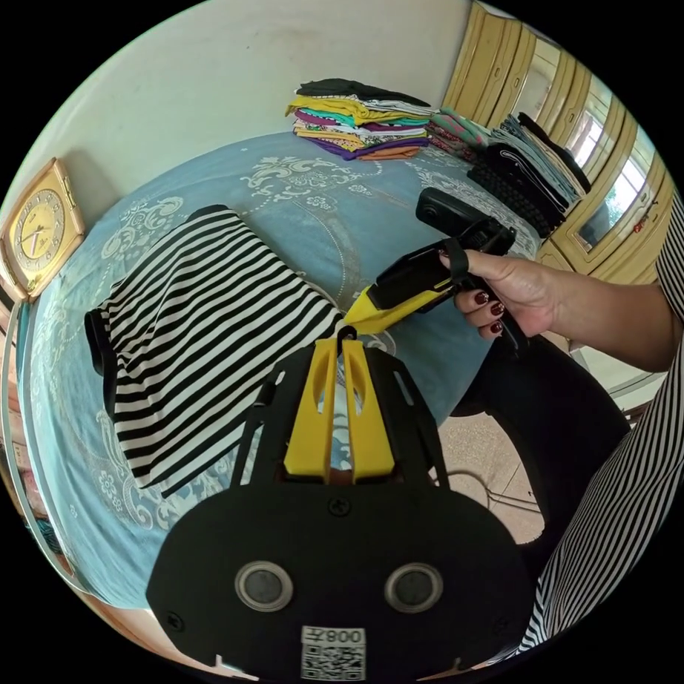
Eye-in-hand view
Q: Where along the depth axis is pixel (406, 431), counting from the camera, in cm?
A: 7.1 cm.
Q: Where along the depth axis is pixel (192, 354), counting from the camera, in cm?
A: 23.9 cm.
Q: Where along the depth axis is pixel (383, 339), counting from the camera, in cm?
A: 28.6 cm.
Q: Where along the depth axis is pixel (382, 520), counting from the camera, in cm?
A: 4.2 cm.
Q: Where along the depth axis is pixel (349, 200), counting from the camera, in cm?
A: 43.7 cm.
Q: Where along the depth axis is pixel (467, 351), counting from the camera, in cm?
A: 29.7 cm.
Q: Does pixel (469, 442) sit beyond the 190 cm mark from the camera? Answer yes or no.
A: No.
Q: What's the length of the vector from pixel (469, 442) to pixel (192, 354), in cm?
A: 111.5 cm.
